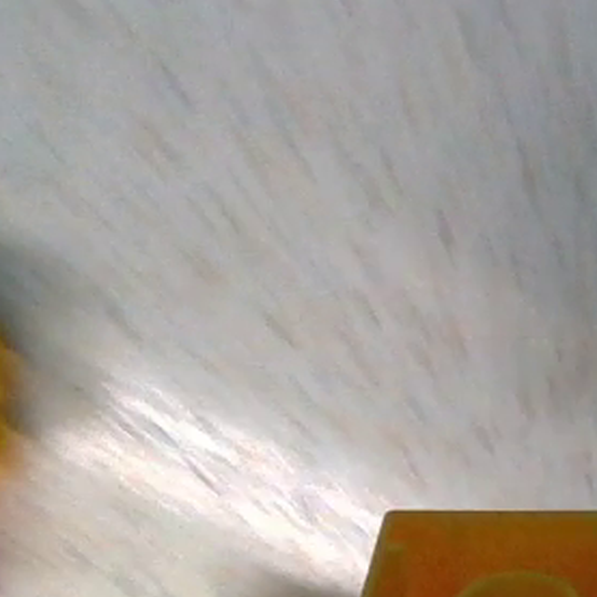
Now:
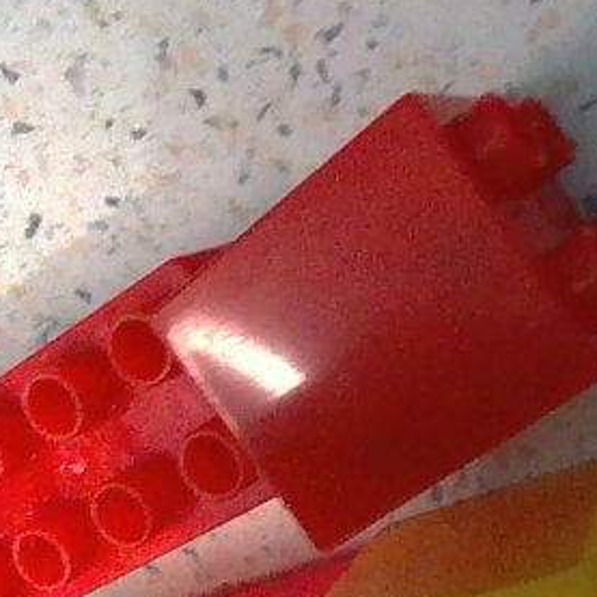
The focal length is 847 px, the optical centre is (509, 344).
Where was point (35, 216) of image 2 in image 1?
out of view
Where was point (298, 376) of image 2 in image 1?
out of view
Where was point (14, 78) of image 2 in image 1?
out of view
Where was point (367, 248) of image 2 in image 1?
out of view
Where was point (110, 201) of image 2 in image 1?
out of view
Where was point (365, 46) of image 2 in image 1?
out of view
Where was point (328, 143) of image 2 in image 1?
out of view
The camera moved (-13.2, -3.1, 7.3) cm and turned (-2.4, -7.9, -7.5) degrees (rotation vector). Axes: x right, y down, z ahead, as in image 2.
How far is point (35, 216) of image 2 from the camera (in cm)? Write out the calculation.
Match in image 1: out of view, so can't triangulate
Depth ≈ 12.5 cm
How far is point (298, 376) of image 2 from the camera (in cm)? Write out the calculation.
Match in image 1: out of view, so can't triangulate
Depth ≈ 8.6 cm
